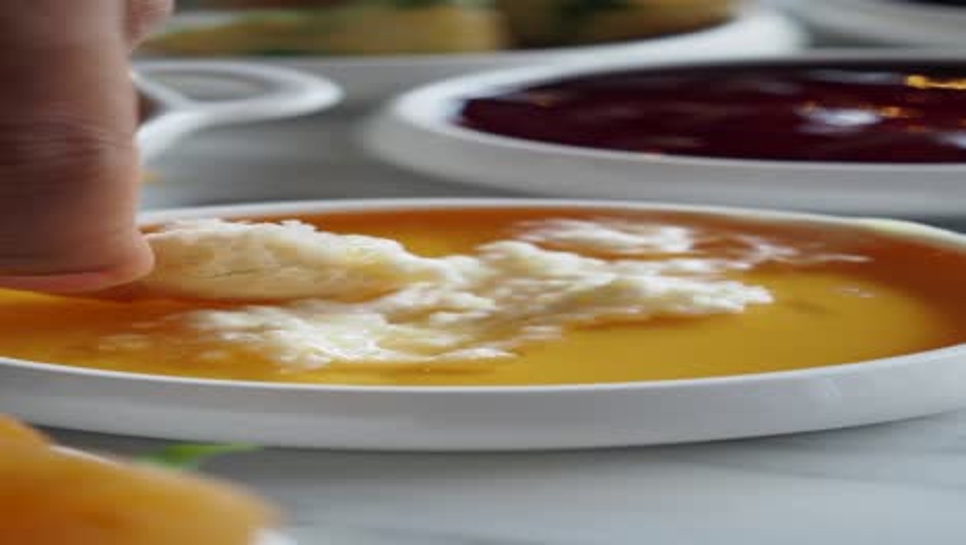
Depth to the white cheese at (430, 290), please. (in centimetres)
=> I'd say 46.6 centimetres.
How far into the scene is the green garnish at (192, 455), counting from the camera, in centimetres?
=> It's about 36.8 centimetres away.
